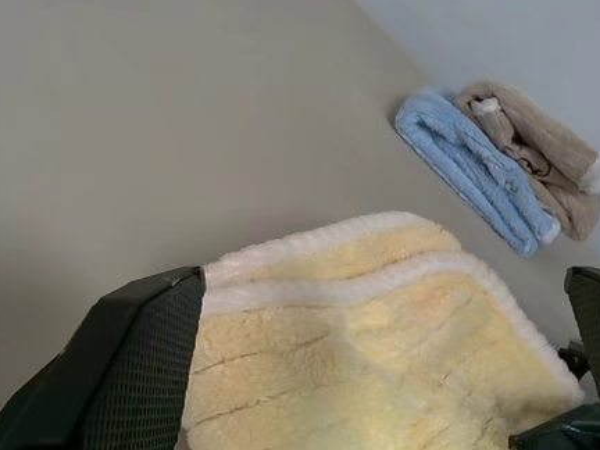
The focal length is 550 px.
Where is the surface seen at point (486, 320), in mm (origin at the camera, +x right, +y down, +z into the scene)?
(87, 44, 249)

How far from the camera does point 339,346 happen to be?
0.196 m

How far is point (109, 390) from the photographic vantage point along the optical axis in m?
0.064

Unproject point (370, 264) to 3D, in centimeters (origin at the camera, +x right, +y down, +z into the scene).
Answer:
(3.0, 1.7, 23.6)

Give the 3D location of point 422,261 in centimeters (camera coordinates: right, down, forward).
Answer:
(5.6, 1.7, 24.9)

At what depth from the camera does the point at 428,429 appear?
19.6 cm

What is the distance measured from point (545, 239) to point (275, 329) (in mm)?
327

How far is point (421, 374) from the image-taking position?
0.212 metres

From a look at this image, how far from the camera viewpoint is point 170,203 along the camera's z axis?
213mm

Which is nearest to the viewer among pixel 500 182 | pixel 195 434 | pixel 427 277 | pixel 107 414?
pixel 107 414

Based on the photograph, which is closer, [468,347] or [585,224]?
[468,347]

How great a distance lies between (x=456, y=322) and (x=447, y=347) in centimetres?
1.6

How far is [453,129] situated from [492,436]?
11.54 inches

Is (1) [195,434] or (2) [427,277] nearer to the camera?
(1) [195,434]

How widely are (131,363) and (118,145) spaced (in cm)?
16.5

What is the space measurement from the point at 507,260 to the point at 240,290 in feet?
0.968

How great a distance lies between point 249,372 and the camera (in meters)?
0.167

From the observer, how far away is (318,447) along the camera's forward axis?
0.164 meters

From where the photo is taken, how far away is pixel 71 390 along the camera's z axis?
0.062 metres

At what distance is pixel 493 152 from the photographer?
1.447 feet

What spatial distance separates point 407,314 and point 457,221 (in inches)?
7.77

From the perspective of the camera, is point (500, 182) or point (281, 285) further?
point (500, 182)

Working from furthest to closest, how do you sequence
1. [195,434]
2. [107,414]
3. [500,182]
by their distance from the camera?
1. [500,182]
2. [195,434]
3. [107,414]
